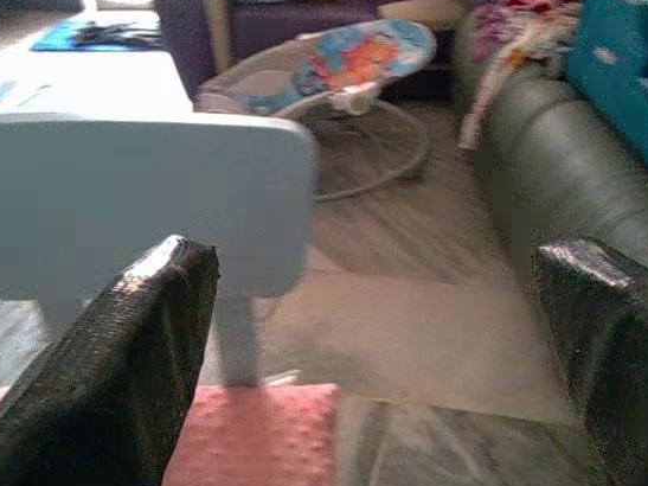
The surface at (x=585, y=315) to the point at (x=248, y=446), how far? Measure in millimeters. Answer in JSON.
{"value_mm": 466}
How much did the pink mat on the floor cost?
The photo doesn't show what the pink mat cost, so I can't tell.
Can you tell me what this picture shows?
It shows a slightly blurry indoor room seen between two dark gripper fingers, with a pale chair or similar furniture on the left, a baby bouncer at the back, a dark green sofa on the right and a pink mat on the floor.
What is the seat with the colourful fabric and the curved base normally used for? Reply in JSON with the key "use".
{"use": "seating and gently rocking or bouncing a baby"}
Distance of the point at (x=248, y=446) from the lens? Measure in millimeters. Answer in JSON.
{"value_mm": 490}
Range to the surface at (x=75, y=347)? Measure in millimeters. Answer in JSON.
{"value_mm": 63}
